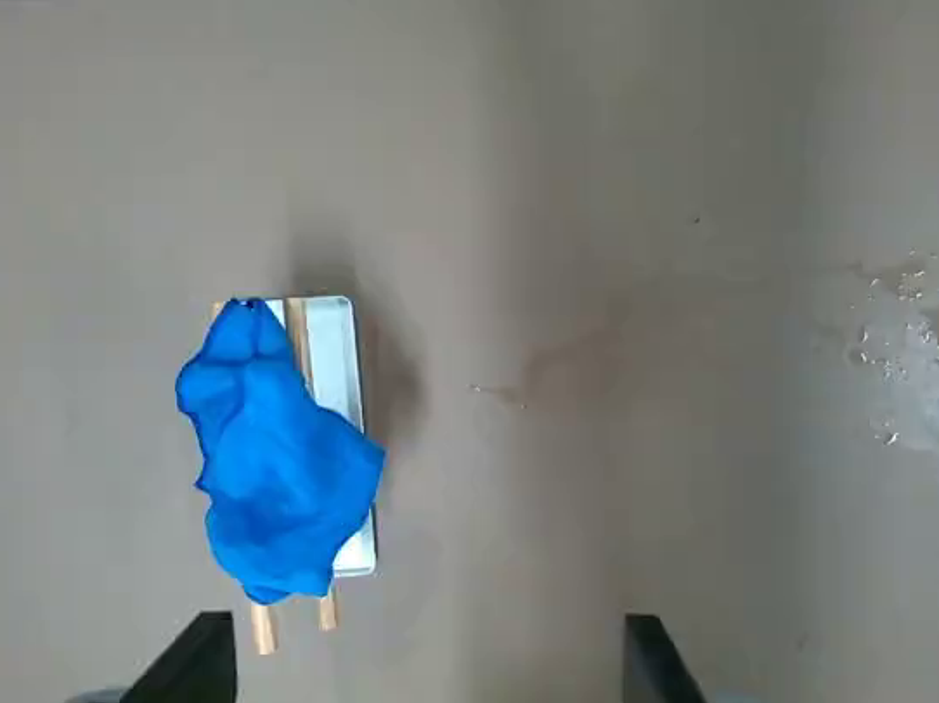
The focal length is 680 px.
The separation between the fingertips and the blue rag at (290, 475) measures 11 inches.
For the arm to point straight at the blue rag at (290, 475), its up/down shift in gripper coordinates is 1 inch down.
